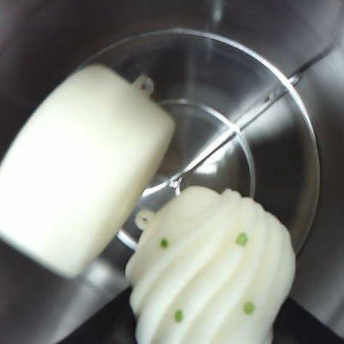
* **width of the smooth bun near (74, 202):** 36 mm
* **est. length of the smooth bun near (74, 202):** 57 mm
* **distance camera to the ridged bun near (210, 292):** 96 mm
